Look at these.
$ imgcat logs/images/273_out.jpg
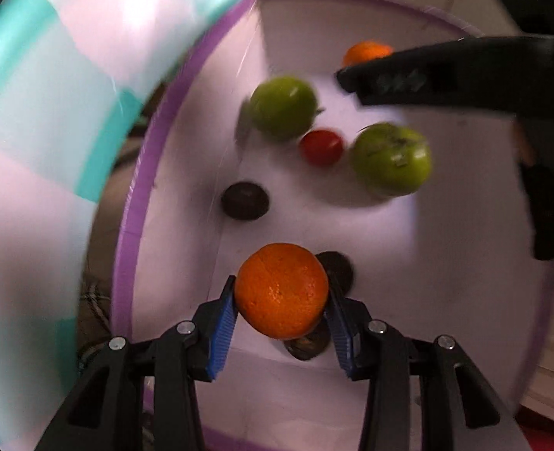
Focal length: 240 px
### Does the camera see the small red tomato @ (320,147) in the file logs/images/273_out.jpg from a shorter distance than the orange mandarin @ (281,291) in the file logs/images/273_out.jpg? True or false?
False.

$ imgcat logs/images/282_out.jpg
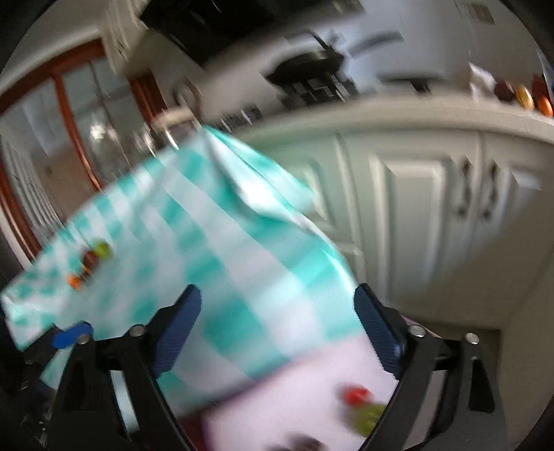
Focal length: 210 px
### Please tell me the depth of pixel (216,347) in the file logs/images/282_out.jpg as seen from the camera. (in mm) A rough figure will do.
Around 173 mm.

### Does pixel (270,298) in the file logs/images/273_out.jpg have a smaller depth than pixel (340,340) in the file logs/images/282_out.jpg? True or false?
True.

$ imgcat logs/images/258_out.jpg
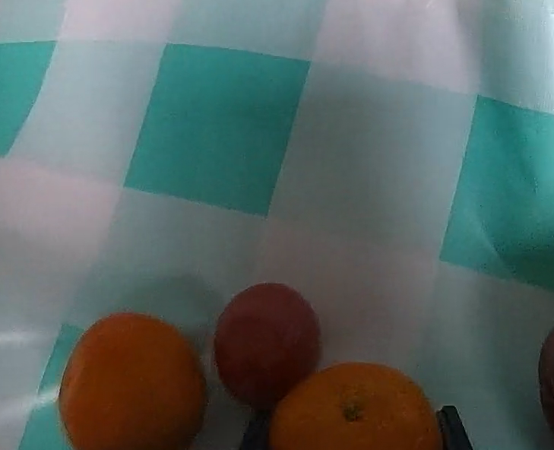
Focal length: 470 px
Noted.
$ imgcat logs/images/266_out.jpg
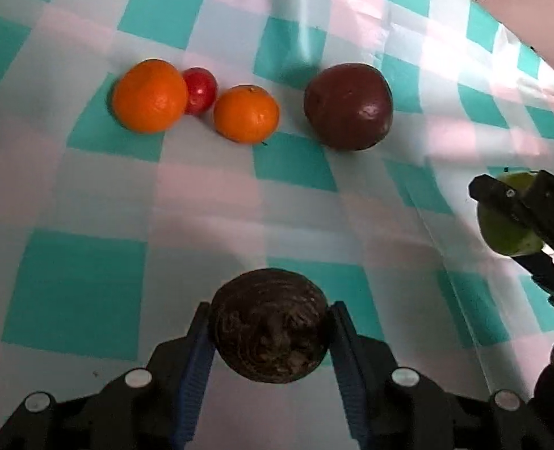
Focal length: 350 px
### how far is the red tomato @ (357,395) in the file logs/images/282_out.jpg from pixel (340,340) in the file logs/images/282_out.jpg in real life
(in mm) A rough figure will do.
Around 103 mm.

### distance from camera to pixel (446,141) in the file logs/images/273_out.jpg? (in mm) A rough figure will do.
Around 181 mm.

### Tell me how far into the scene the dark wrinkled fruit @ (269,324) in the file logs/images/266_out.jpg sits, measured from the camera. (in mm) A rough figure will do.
Around 100 mm.

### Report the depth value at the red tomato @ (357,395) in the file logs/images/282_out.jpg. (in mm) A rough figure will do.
Around 231 mm.

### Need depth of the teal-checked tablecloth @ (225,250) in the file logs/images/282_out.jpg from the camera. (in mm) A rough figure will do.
Around 277 mm.

